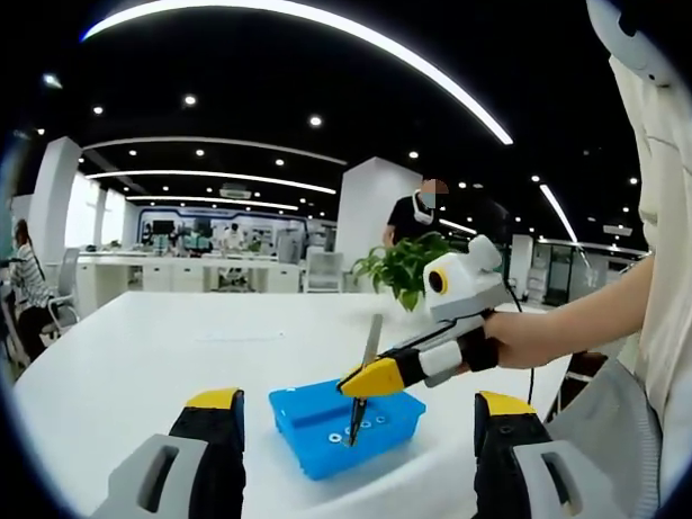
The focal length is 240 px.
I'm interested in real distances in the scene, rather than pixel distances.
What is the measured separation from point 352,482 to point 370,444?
51mm

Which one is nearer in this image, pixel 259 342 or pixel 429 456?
pixel 429 456

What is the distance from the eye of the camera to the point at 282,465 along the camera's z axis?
18.0cm

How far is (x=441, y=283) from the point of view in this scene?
0.212 metres

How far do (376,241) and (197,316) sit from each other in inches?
115.16

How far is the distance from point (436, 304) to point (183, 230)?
19.556 ft

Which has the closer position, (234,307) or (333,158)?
(234,307)

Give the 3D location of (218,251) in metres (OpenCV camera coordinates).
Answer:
(-2.885, -0.227, 4.845)

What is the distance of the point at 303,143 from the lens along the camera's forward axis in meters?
3.484

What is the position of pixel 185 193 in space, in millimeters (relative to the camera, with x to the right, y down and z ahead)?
(-4026, -1734, 4787)

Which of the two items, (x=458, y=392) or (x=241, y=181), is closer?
(x=458, y=392)

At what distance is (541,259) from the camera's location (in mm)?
4285

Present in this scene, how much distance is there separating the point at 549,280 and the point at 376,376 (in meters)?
6.118

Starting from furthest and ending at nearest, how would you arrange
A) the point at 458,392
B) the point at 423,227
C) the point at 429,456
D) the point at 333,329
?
the point at 423,227 > the point at 333,329 > the point at 458,392 > the point at 429,456

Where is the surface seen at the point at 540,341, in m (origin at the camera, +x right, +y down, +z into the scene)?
(0.182, 0.073, 0.157)

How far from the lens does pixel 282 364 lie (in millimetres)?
437

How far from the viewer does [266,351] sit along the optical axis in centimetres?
48.4

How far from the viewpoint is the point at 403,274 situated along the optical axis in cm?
77.0

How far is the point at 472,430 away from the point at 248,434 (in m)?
0.310

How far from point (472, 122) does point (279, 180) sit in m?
4.015

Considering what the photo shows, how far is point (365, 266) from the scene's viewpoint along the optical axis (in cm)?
85.7

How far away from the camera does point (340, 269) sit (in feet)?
10.406

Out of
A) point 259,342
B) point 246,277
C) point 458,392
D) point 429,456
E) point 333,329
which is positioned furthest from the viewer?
point 246,277
